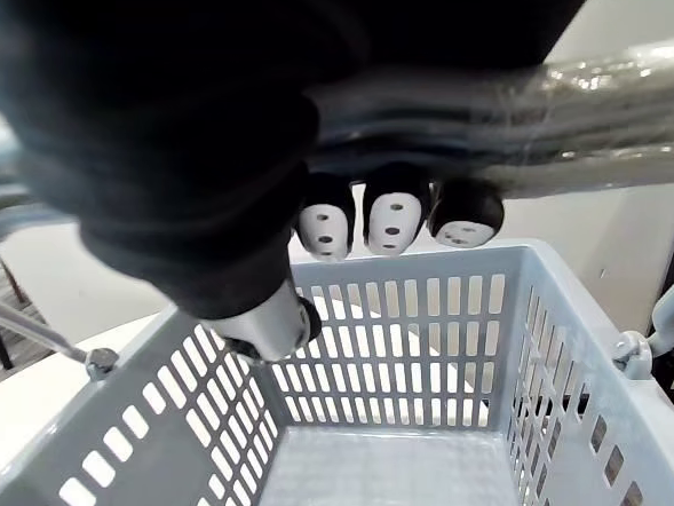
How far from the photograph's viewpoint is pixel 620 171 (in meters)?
0.08

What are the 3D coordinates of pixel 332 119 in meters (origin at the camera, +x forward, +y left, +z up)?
(0.067, 0.001, 0.025)

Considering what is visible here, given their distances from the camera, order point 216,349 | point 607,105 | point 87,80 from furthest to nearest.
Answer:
point 216,349, point 607,105, point 87,80

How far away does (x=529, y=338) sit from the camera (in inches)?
9.03

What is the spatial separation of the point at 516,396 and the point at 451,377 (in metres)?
0.06

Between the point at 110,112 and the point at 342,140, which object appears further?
the point at 342,140

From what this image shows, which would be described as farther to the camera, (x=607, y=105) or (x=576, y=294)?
(x=576, y=294)

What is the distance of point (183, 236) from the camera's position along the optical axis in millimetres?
62

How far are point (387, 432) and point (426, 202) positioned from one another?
296 millimetres

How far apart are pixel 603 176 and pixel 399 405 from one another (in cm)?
27.5

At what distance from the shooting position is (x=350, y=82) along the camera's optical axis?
62mm

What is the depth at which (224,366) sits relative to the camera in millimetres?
265

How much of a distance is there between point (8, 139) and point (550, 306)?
231 mm

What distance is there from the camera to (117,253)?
6.6 centimetres

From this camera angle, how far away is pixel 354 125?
0.226 feet

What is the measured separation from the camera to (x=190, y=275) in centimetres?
6.8

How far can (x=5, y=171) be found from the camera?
80mm

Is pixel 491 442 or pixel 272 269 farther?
pixel 491 442

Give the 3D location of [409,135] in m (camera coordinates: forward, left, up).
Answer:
(0.071, -0.014, 0.023)

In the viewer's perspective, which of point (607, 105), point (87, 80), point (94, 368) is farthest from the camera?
point (94, 368)

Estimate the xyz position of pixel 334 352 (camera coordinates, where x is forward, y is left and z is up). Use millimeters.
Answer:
(318, 2, -92)

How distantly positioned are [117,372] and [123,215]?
16.5 cm

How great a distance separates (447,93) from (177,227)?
0.05 m
